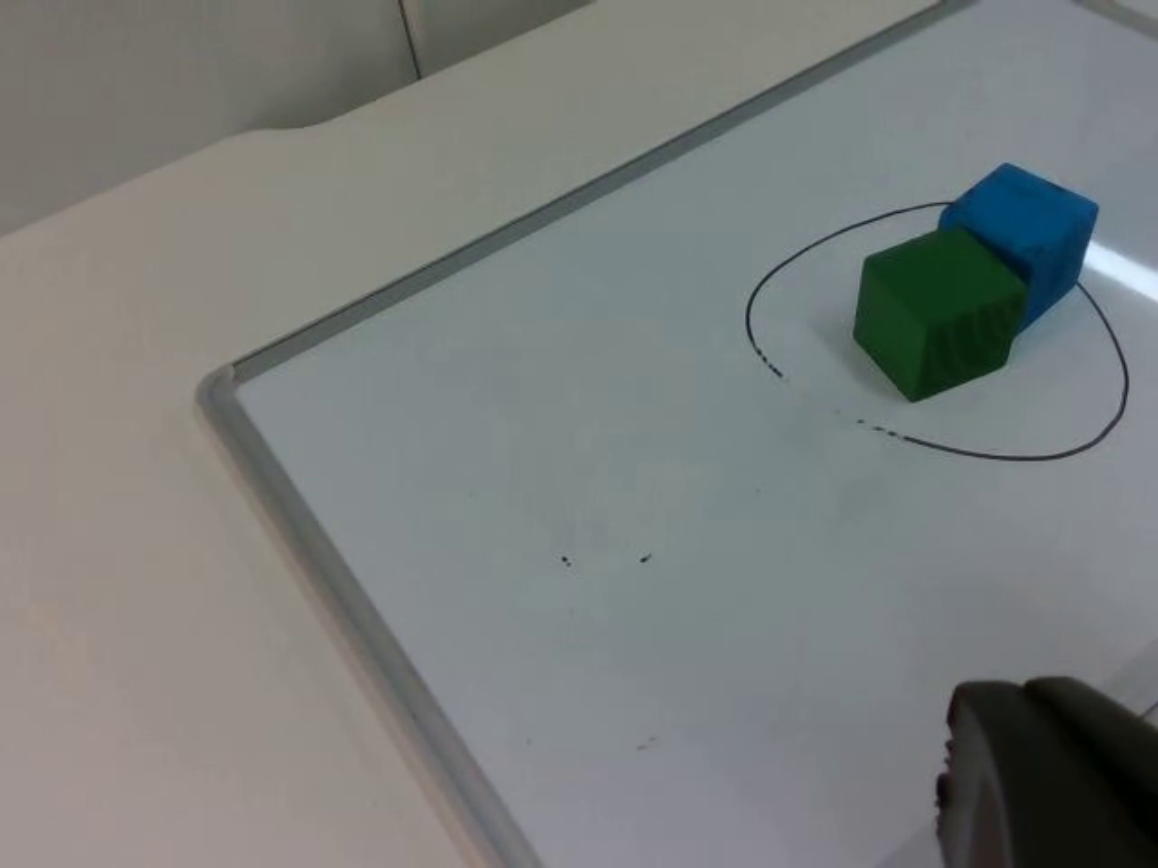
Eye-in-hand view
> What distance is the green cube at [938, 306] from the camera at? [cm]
46.5 centimeters.
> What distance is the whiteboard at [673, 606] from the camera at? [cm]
44.2 centimeters.
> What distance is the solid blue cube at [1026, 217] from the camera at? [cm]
49.2 centimeters.
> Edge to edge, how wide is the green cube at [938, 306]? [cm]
7.5 centimeters.
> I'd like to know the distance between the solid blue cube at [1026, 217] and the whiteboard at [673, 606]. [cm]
23.4 centimeters.
